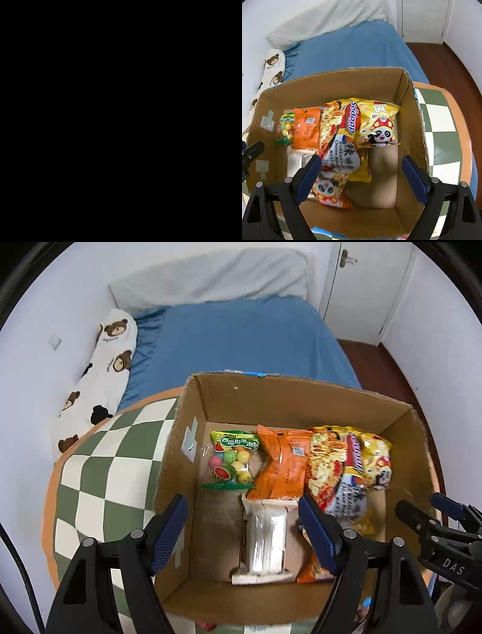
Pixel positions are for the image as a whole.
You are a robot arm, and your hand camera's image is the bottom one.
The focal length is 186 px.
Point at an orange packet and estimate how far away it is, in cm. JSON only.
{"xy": [282, 465], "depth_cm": 22.3}
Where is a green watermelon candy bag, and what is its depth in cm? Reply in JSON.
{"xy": [230, 459], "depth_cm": 22.9}
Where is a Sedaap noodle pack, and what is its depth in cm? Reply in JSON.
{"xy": [334, 471], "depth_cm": 22.1}
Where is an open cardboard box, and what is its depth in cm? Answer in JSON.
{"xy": [295, 401], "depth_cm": 22.0}
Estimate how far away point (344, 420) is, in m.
0.24
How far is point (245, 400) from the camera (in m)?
0.23
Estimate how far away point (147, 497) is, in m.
0.23
